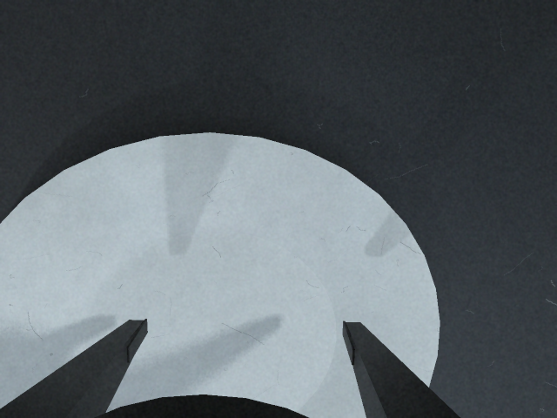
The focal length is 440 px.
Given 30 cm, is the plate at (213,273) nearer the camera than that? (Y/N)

Y

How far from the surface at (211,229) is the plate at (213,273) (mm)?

about 20 mm

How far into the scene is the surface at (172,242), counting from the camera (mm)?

about 180 mm

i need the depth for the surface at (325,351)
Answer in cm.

about 20.7 cm

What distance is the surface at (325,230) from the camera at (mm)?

about 179 mm

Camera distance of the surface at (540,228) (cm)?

about 20.6 cm

